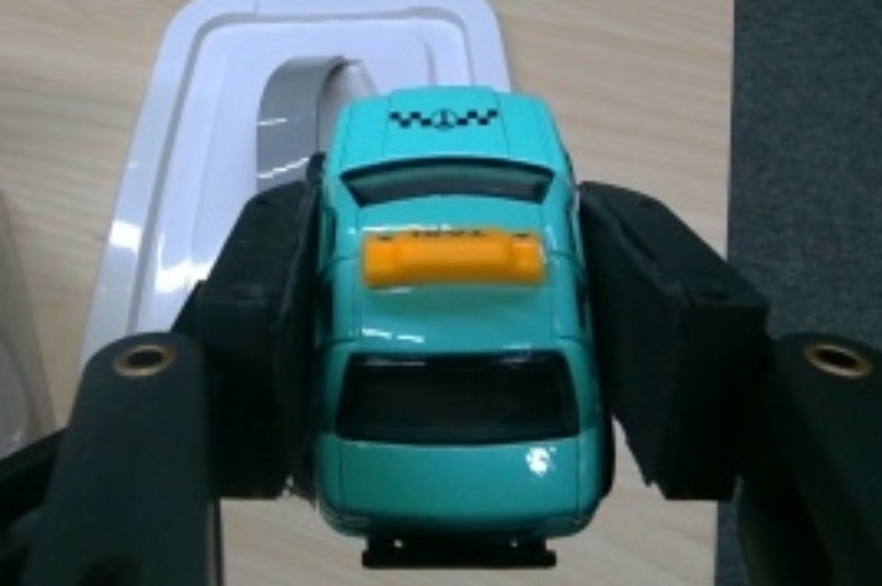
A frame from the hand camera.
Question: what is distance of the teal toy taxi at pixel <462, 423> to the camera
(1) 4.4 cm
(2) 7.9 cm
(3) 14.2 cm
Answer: (2) 7.9 cm

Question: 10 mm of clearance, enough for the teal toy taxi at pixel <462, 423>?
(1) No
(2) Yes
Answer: (1) No

